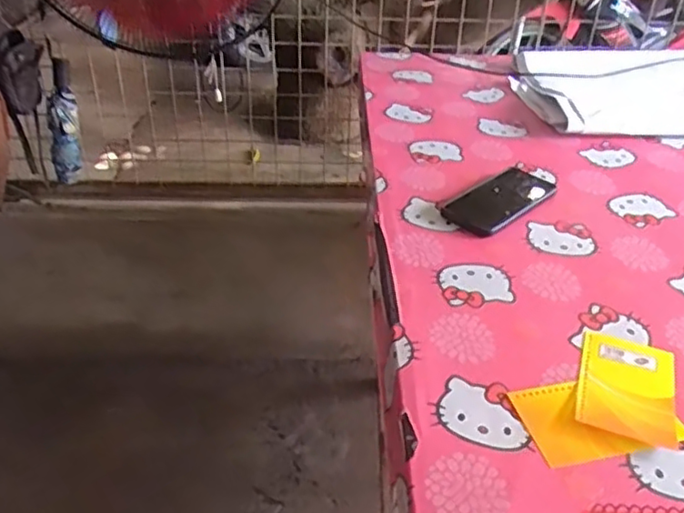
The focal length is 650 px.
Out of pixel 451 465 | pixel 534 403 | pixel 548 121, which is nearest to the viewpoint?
pixel 451 465

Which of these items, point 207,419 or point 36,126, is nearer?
point 36,126

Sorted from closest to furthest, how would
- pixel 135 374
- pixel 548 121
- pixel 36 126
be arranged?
pixel 548 121
pixel 36 126
pixel 135 374

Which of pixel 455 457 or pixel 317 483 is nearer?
pixel 455 457

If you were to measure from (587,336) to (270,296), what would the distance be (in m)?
1.13

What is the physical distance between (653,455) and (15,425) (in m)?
1.68

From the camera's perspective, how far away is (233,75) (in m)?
1.50

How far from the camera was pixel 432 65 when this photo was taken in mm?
1281

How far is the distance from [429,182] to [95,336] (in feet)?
3.91

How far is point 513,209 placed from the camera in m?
0.81

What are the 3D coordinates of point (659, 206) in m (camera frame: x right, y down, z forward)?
(0.414, -0.065, 0.842)

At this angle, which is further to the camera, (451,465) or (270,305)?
(270,305)

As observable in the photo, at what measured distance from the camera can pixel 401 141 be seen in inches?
38.14

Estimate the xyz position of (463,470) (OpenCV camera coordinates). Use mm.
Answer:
(95, 167, 503)

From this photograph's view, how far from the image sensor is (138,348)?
1737 millimetres

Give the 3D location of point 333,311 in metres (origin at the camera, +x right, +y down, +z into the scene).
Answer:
(-0.023, 0.145, 1.703)

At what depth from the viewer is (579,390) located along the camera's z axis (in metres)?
0.57

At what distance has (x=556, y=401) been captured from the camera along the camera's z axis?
0.57 metres

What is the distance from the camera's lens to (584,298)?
68.5cm

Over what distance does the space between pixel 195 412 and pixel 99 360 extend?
31.2 cm

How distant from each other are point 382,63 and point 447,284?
71.0 centimetres

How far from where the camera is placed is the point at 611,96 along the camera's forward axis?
1053mm

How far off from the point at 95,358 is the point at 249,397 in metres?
0.45
